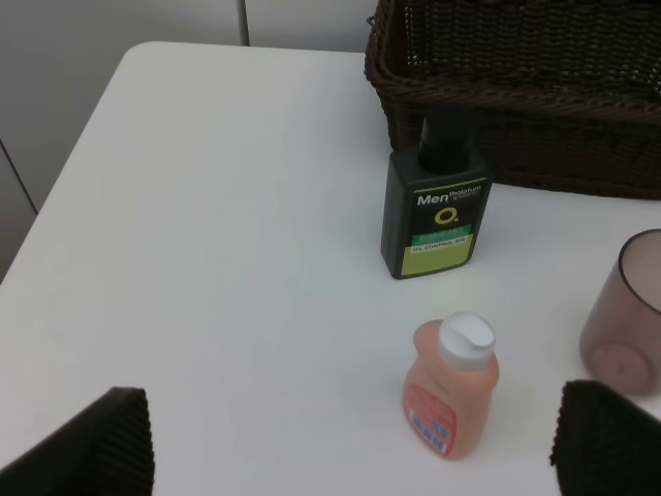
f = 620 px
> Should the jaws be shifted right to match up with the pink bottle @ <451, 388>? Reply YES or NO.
YES
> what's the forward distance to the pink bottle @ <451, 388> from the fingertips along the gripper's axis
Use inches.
8.4 in
